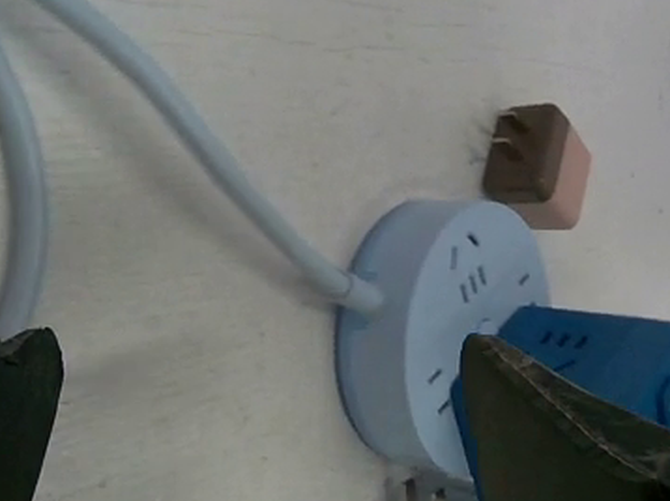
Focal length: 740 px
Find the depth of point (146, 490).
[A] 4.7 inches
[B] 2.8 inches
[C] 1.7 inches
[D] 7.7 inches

[D] 7.7 inches

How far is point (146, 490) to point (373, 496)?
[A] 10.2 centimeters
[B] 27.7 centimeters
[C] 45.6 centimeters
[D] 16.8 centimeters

[A] 10.2 centimeters

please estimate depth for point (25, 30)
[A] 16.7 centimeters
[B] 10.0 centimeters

[A] 16.7 centimeters

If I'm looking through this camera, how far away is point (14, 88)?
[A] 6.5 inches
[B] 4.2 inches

[A] 6.5 inches

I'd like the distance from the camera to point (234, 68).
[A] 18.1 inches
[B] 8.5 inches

[B] 8.5 inches

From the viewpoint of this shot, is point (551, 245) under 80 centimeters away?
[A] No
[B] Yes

[B] Yes

